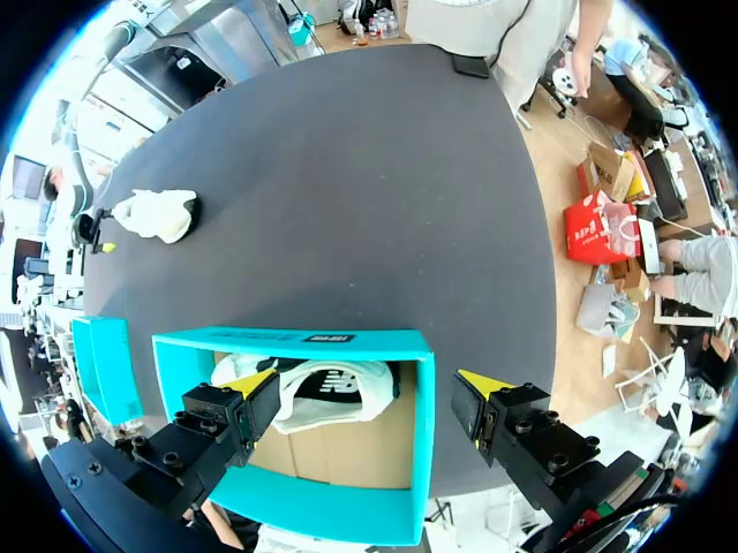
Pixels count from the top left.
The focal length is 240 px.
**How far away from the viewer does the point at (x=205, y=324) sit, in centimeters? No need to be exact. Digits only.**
38

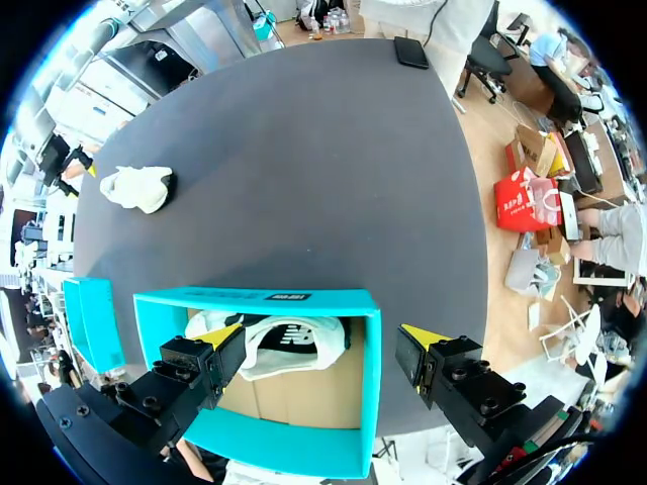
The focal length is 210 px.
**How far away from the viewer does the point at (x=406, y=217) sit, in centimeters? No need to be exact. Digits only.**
33

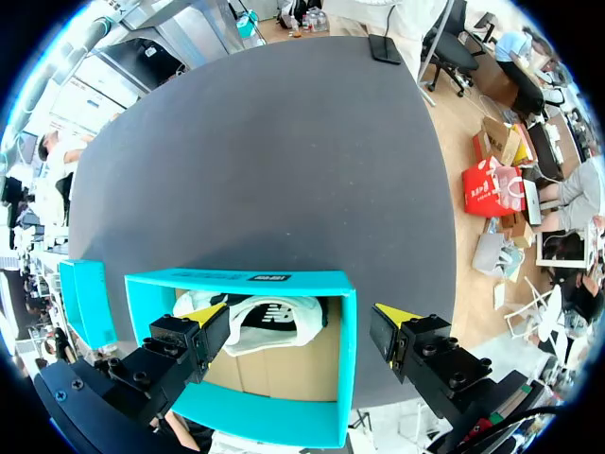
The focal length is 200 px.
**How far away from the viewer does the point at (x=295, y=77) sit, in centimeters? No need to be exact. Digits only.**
37

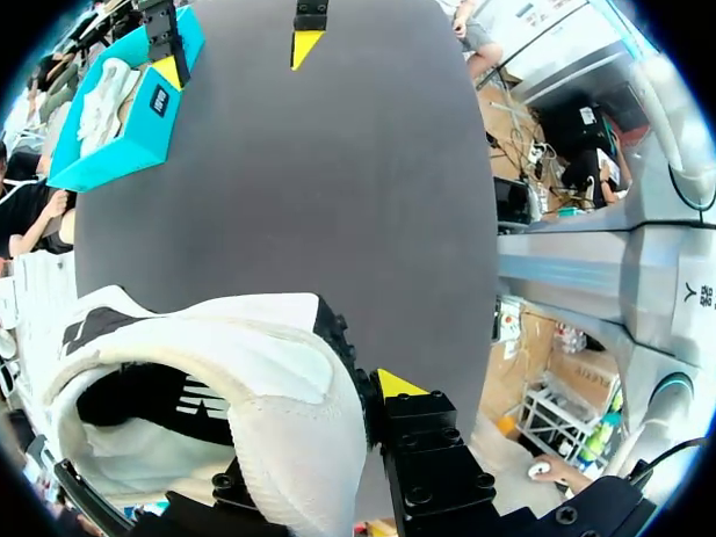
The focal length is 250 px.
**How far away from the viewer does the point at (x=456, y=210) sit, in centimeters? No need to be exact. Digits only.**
42

